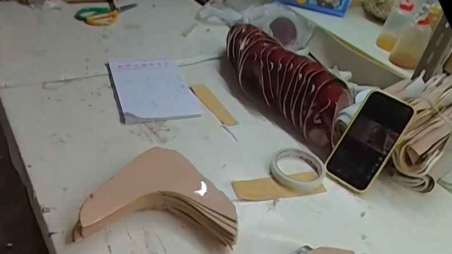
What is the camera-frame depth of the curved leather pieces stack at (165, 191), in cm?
53.2
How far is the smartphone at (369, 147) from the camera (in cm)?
62.8
